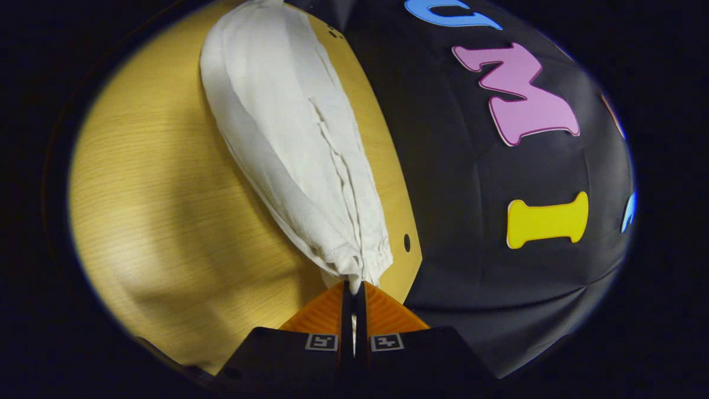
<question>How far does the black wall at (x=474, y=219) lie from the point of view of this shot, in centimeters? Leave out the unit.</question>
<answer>51.0</answer>
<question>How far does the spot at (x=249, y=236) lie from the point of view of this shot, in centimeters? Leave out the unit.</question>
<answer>14.2</answer>
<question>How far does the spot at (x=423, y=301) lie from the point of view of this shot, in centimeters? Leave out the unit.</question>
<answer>61.2</answer>
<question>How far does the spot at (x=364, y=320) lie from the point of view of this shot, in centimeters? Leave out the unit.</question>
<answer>8.5</answer>
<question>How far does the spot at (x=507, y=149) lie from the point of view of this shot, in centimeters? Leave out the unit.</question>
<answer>38.2</answer>
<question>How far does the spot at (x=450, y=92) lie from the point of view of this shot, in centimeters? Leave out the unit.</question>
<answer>42.5</answer>
